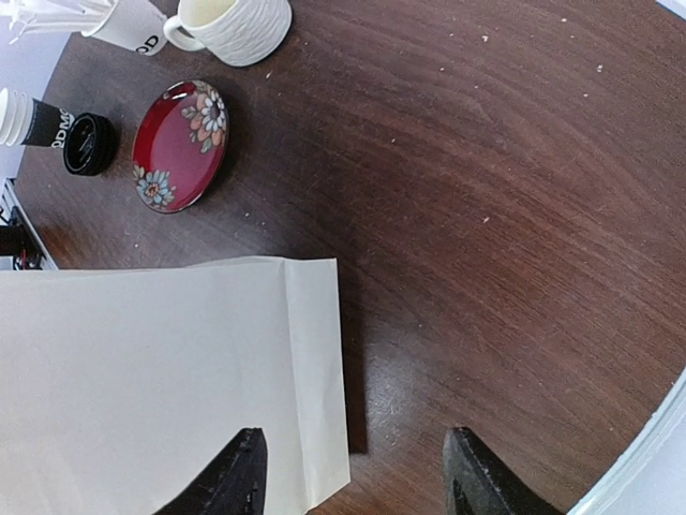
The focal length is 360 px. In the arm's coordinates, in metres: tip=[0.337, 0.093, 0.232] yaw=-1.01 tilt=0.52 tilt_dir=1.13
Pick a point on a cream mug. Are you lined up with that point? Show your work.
Cream mug: pixel (230, 21)
Where the gripper would land: (429, 322)
Error right in the image ≈ -0.157 m
Error up in the image ≈ 0.278 m
Image right, in the arm's axes = (cos(yaw), sin(yaw)) = (cos(-1.01), sin(-1.01)) = (0.532, -0.847)
Image up, in the arm's axes = (-sin(yaw), cos(yaw)) = (0.847, 0.532)
Move = error right × image right + error up × image up = -0.157 × (0.532, -0.847) + 0.278 × (0.847, 0.532) = (0.152, 0.281) m
Target = tip + move = (0.337, 0.093) + (0.152, 0.281) = (0.489, 0.374) m
Length of the move = √(0.152² + 0.281²) = 0.319 m
Lined up (within 0.02 m)? 0.319 ≥ 0.02, so no
